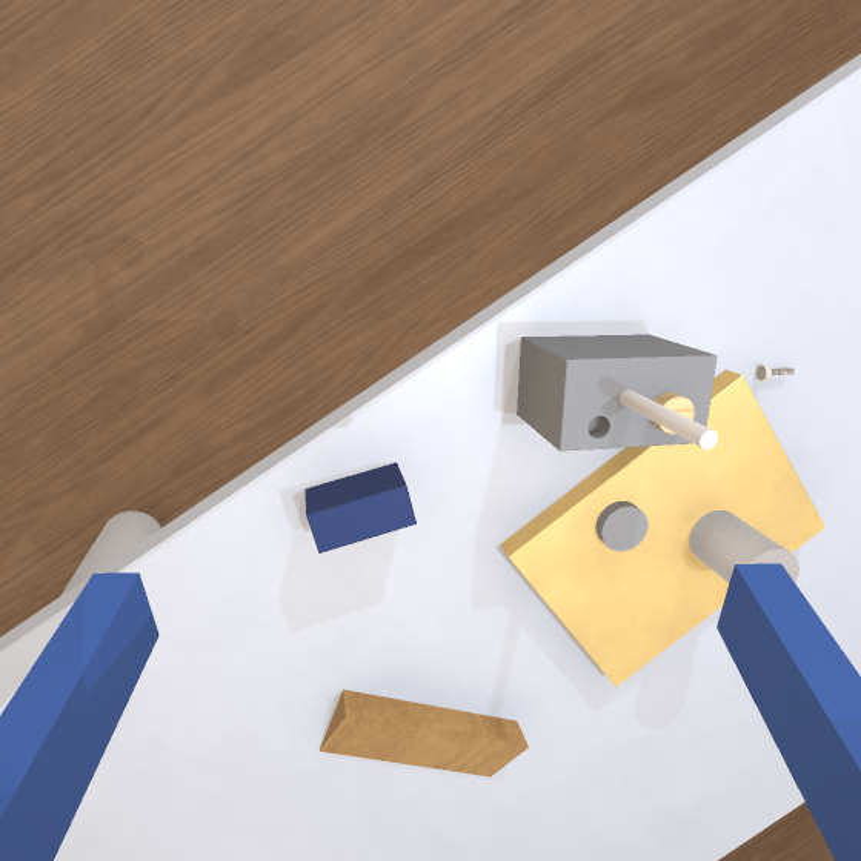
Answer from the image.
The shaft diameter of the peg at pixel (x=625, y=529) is 3.0 centimeters.
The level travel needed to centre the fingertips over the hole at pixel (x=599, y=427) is 12.5 centimeters.
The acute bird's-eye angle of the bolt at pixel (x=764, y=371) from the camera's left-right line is 1°.
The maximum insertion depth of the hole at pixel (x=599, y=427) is 1.2 centimeters.
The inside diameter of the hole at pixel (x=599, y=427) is 1.2 centimeters.
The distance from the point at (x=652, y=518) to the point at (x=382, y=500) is 17.6 centimeters.
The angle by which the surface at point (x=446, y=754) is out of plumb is 64°.
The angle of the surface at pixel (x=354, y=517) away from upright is 90°.
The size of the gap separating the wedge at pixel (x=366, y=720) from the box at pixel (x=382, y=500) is 11.8 centimeters.
